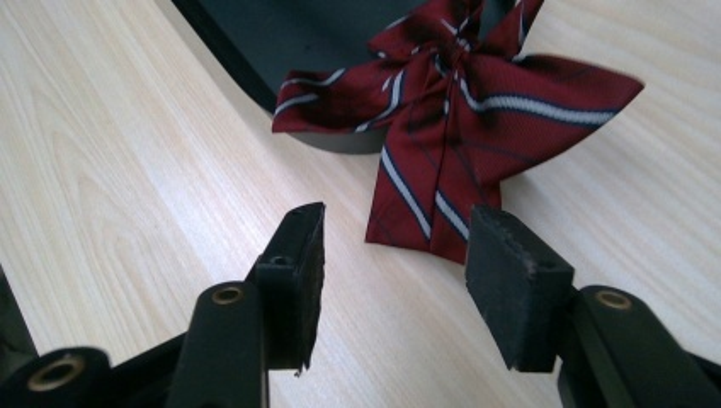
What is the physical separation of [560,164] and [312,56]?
0.486 ft

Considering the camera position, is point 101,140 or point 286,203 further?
point 101,140

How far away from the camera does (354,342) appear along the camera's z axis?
0.177 m

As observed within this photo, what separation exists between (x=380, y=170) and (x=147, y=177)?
5.76 inches

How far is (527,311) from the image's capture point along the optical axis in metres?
0.071

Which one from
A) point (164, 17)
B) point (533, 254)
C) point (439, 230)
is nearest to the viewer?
point (533, 254)

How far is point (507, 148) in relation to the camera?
0.400 ft

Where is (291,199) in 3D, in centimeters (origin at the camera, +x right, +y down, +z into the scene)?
(-3.7, -0.2, 20.1)

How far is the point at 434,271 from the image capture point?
0.178 meters

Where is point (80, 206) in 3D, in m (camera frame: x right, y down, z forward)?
(-0.172, 0.002, 0.226)

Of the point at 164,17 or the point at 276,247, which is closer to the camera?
the point at 276,247

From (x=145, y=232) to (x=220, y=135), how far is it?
71 mm

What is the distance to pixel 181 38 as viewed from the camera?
0.792 feet

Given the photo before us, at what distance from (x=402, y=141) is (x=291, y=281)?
104 mm

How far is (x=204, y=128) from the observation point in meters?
0.222

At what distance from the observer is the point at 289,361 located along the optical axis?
7.5cm

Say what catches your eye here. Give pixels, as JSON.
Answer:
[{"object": "bow tie", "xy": [451, 109]}]

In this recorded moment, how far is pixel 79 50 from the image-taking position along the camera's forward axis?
256 mm
